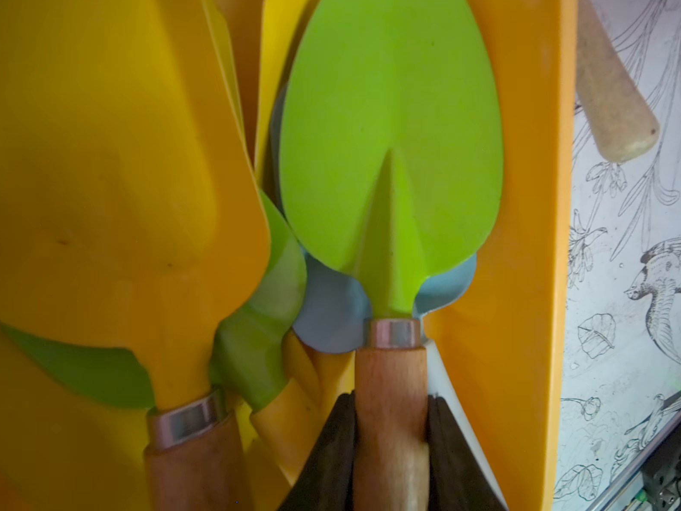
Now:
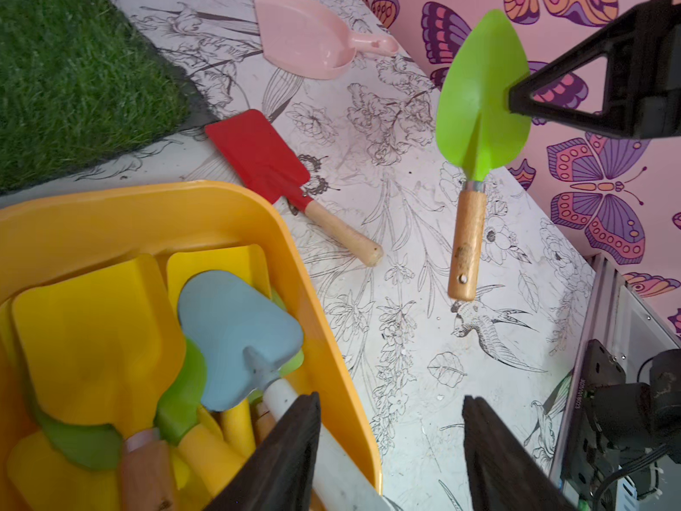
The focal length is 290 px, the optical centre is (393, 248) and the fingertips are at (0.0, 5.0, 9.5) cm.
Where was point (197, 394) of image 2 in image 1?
[286, 306]
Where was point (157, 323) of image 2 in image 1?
[206, 161]
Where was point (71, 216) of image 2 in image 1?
out of view
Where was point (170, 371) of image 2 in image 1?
[242, 283]
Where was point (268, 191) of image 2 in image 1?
out of view
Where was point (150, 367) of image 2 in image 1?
[197, 253]
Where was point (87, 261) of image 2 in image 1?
out of view
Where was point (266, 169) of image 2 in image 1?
out of view
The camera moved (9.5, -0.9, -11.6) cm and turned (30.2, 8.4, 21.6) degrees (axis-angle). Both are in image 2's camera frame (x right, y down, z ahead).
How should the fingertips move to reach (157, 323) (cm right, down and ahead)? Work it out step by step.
Same point in image 1: (206, 161)
Lens distortion: small, but non-square pixels can throw off triangulation
Estimated depth: about 18.8 cm
Right of the camera: about -15.3 cm
Down from the camera: about 4.6 cm
Offset = (right, down, depth) - fingertips = (-15.3, 4.6, 18.8) - (0.0, 5.0, 9.5) = (-15.3, -0.4, 9.3) cm
Between the fingers? no
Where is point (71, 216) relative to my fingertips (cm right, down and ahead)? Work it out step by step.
Same point in image 1: out of view, so can't triangulate
Estimated depth: about 16.6 cm
Right of the camera = (x - centre x) * depth / focal length = (71 - 393) * 16.6 / 290 = -18.4 cm
Down from the camera = (y - centre y) * depth / focal length = (216 - 248) * 16.6 / 290 = -1.8 cm
Offset = (right, down, depth) - fingertips = (-18.4, -1.8, 16.6) - (0.0, 5.0, 9.5) = (-18.4, -6.8, 7.1) cm
Between the fingers? no
